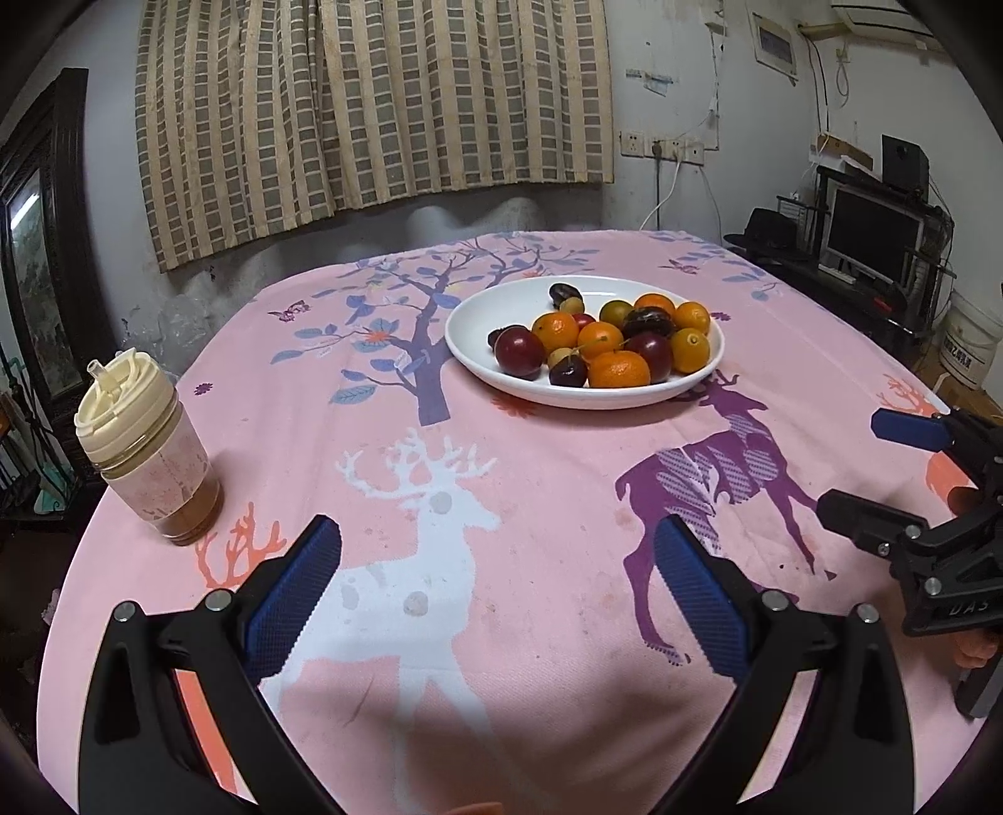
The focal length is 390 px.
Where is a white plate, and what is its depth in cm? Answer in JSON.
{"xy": [520, 301], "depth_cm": 41.7}
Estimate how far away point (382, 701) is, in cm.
12.9
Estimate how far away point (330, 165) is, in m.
0.76
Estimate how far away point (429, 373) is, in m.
0.33
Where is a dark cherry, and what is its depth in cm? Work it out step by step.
Pixel: (520, 352)
Endpoints: (497, 338), (540, 366)
Apparent span = √((540 - 497)² + (366 - 338)²) = 51 px
Actual span ≈ 4.0 cm
Depth = focal length × actual span / apparent span = 390 × 4.0 / 51 = 30.6 cm
